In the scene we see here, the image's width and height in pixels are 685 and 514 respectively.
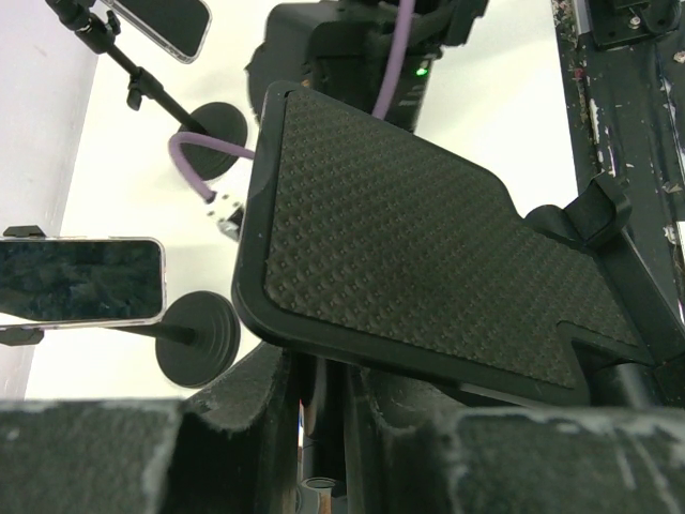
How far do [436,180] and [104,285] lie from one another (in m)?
0.336

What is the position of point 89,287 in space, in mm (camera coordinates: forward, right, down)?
(360, -202, 24)

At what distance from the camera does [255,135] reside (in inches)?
23.45

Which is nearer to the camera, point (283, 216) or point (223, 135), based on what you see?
point (283, 216)

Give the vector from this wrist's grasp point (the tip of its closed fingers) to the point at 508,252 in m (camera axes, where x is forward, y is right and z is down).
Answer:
(-0.045, 0.044, -0.020)

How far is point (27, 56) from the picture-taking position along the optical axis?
677mm

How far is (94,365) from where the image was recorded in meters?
0.584

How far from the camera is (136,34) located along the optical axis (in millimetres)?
762

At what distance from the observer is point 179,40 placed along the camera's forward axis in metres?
0.409

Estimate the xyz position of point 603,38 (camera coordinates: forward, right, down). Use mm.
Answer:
(455, 253, -213)

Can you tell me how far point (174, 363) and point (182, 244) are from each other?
154 mm

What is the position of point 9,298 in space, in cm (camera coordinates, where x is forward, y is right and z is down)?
(33.6, -25.0, 3.1)

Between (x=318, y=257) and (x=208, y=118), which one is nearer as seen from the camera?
(x=318, y=257)

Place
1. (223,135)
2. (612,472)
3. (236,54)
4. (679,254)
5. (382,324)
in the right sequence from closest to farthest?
(612,472), (382,324), (679,254), (223,135), (236,54)

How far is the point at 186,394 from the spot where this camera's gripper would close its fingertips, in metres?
0.430

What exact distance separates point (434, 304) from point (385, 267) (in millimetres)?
11

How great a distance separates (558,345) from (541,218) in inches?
1.71

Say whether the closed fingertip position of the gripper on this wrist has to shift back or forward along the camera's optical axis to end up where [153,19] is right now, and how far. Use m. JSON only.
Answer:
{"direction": "forward", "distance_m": 0.241}

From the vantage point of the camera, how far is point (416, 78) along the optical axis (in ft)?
0.944

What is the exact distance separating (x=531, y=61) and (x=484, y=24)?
3.02 inches

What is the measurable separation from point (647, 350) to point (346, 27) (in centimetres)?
20.1

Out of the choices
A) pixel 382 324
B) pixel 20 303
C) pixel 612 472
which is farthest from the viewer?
pixel 20 303

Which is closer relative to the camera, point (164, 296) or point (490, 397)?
point (490, 397)

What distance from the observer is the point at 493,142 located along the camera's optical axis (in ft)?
1.552

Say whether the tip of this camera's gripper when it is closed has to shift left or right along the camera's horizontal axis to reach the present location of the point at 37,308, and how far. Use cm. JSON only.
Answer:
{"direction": "left", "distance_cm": 22.5}

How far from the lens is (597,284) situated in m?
0.115

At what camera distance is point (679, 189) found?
1.301 feet
